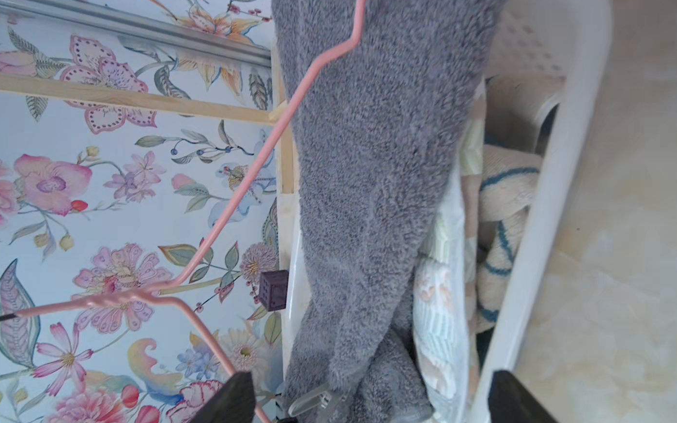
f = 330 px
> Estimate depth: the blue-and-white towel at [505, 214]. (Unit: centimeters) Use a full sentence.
In this image, the depth of the blue-and-white towel at [505, 214] is roughly 18.0 cm.
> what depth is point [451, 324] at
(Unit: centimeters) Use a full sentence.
Looking through the camera, point [451, 324] is about 19.6 cm away.
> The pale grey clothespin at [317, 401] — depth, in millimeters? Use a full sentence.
From the lens, the pale grey clothespin at [317, 401] is about 258 mm away.
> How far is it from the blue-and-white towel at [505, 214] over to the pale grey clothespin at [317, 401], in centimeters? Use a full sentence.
The blue-and-white towel at [505, 214] and the pale grey clothespin at [317, 401] sit about 19.4 cm from each other.
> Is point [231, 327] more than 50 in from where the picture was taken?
Nope.
